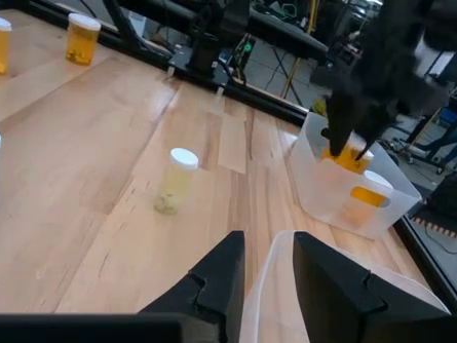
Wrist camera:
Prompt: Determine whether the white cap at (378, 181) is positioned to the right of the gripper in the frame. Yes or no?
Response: yes

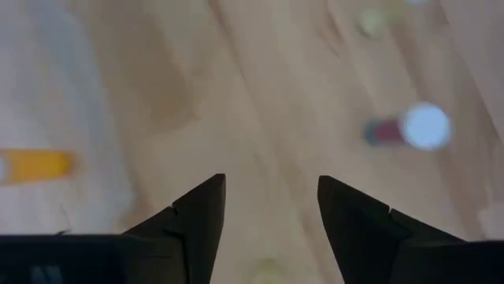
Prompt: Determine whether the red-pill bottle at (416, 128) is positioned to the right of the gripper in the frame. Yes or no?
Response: yes

